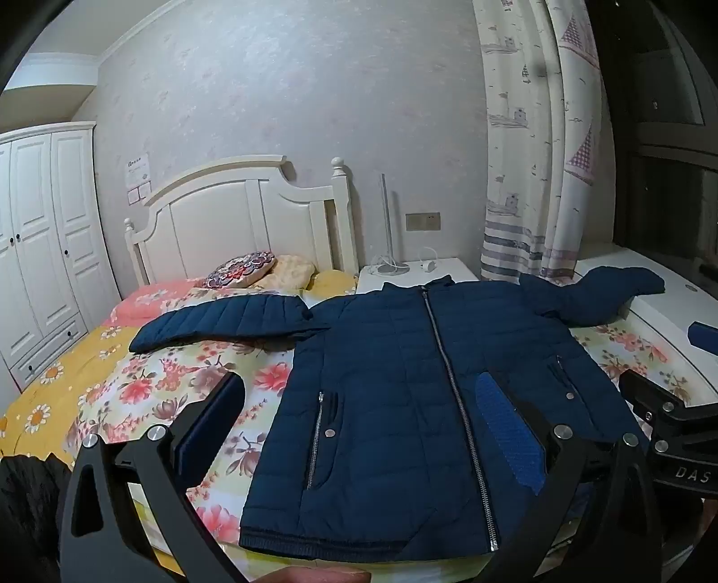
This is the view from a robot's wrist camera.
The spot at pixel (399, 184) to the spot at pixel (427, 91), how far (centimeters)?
51.1 centimeters
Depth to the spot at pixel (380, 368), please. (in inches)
16.9 inches
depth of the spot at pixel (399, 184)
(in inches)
49.4 inches
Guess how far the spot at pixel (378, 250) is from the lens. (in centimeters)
139.7 centimeters
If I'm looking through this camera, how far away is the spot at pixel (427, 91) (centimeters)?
103.6 centimeters
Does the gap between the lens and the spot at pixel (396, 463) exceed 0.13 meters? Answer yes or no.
yes
